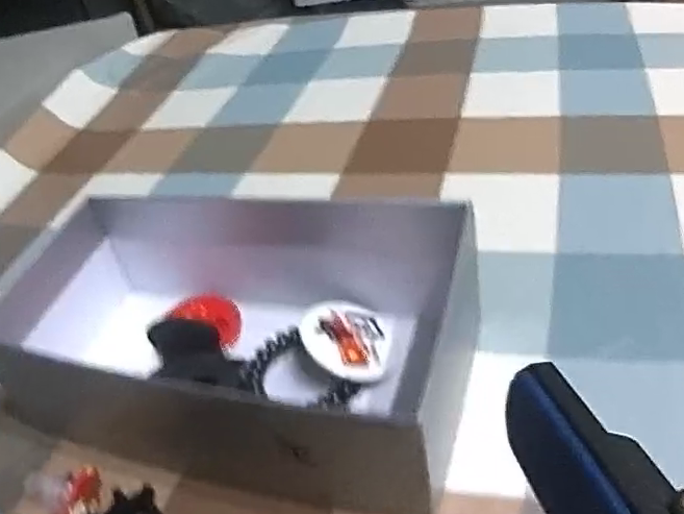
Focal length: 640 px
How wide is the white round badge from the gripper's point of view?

The width across the white round badge works out to 3.7 centimetres.

